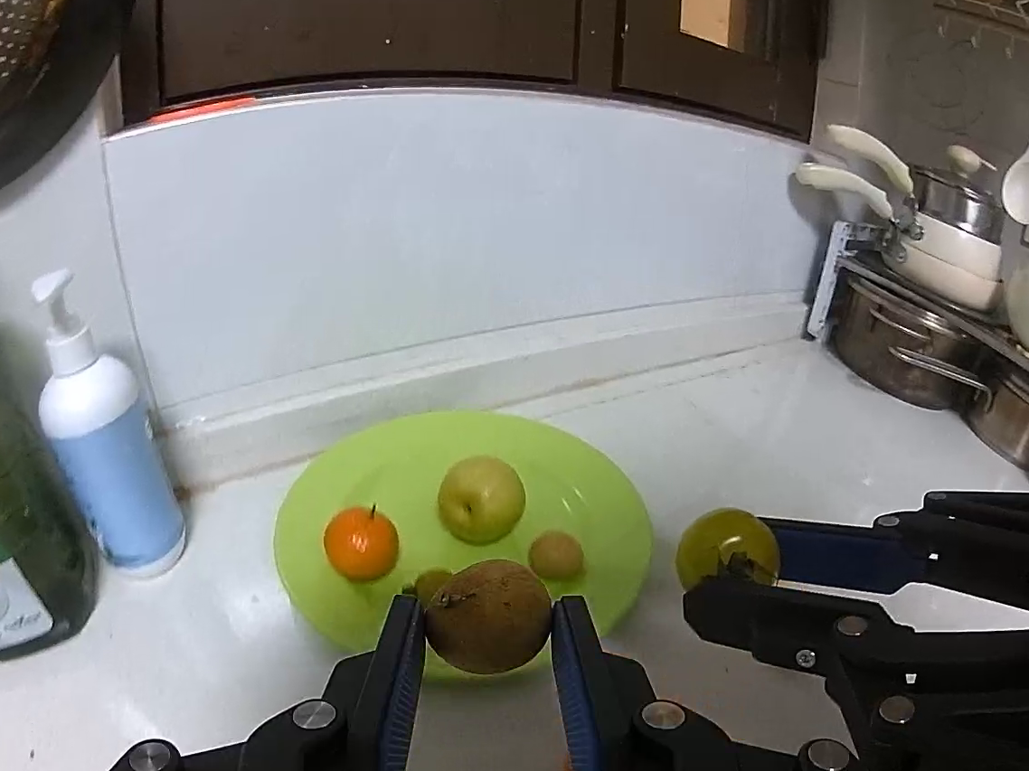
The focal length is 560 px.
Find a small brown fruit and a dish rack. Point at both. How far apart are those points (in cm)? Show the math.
Small brown fruit: pixel (486, 621), depth ~ 11.1 cm
Dish rack: pixel (853, 249), depth ~ 53.6 cm
Gap across the image ~ 54.3 cm
Depth gap = 53.6 - 11.1 = 42.5 cm
Total distance = sqrt(gap across the image**2 + depth gap**2) = sqrt(54.3**2 + 42.5**2) = 69.0 cm
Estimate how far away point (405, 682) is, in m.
0.094
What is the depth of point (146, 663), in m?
0.246
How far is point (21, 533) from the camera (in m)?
0.207
